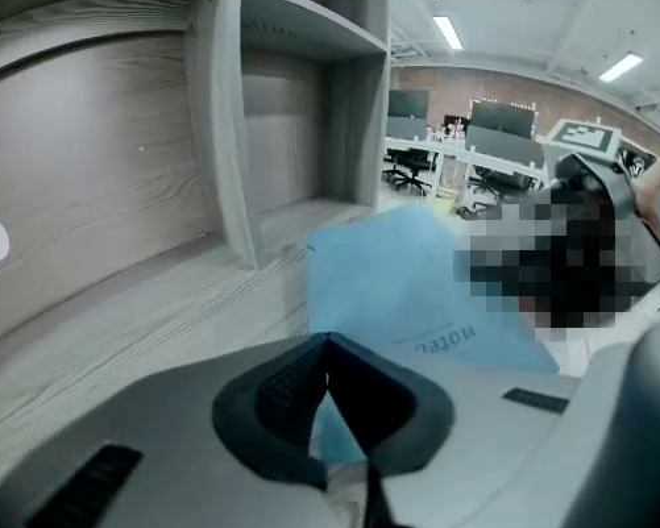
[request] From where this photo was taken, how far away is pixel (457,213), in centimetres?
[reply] 220 centimetres.
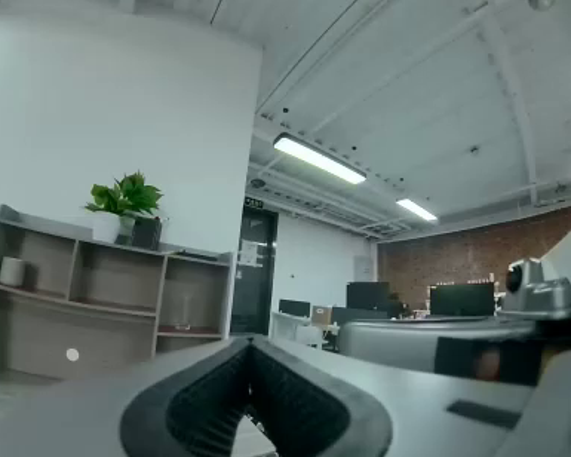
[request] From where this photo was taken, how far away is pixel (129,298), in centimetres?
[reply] 71 centimetres.
